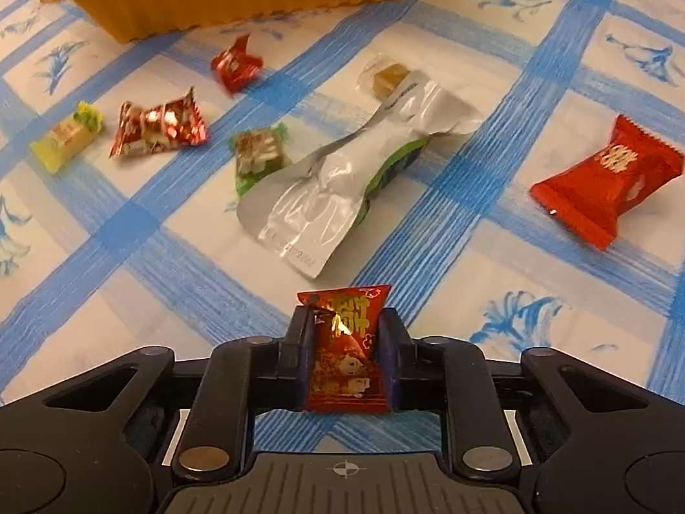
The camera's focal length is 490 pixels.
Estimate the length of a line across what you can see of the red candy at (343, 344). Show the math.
Real size ≈ 3.7 cm
Edges: (343, 288), (345, 412)
Apparent size = √((345 - 343)² + (412 - 288)²) = 124 px
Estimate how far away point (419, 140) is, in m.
0.21
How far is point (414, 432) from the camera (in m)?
0.15
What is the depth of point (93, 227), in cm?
21.3
